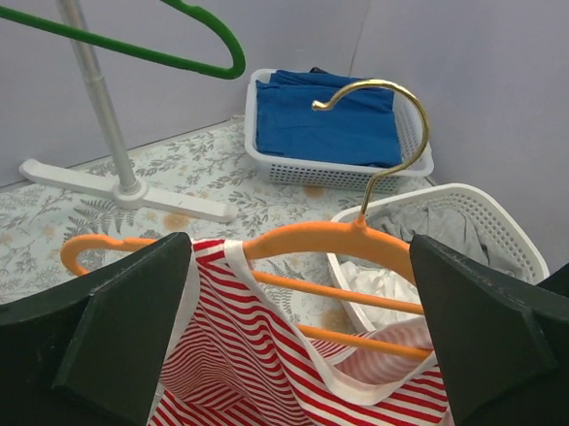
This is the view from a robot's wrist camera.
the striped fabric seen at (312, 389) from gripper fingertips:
168 millimetres
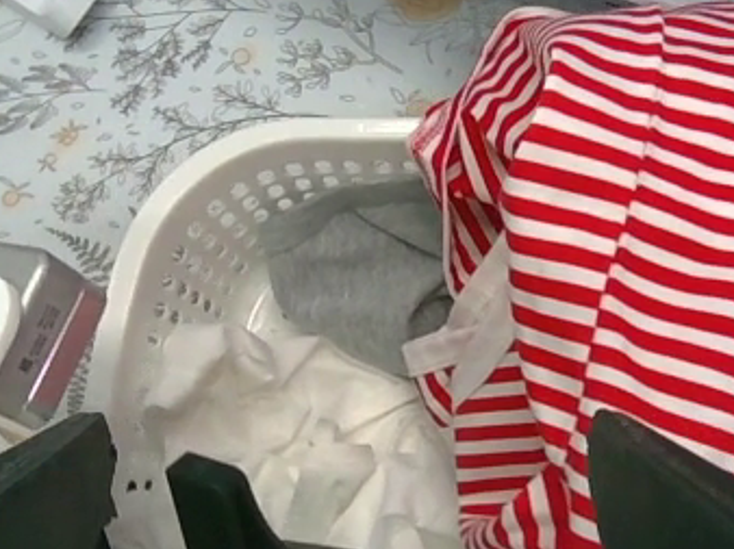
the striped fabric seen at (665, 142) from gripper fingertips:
120 millimetres
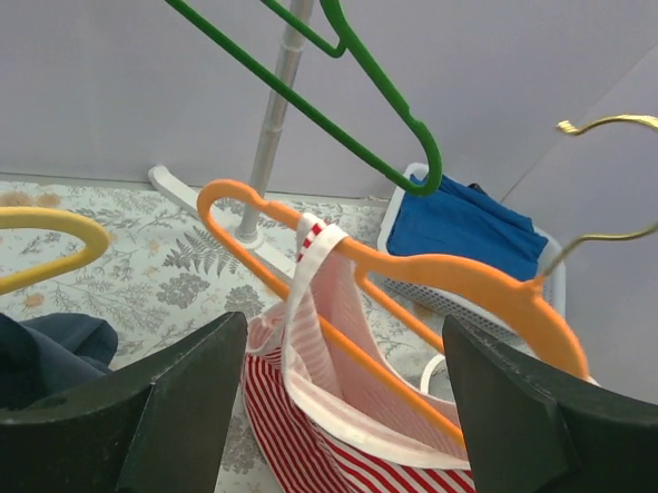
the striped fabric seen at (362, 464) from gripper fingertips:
190 millimetres
